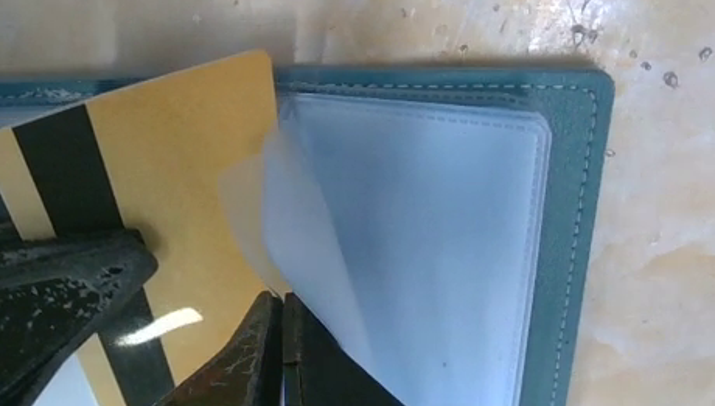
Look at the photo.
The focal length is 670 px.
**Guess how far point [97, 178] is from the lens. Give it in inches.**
Maybe 4.8 in.

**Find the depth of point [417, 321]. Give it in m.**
The depth is 0.165 m.

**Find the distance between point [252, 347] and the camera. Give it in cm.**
10.5 cm from the camera.

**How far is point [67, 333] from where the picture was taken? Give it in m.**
Close to 0.128 m.

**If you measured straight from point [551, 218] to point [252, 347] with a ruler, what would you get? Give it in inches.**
Around 3.1 in, point to point.

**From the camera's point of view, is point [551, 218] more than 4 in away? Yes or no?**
yes

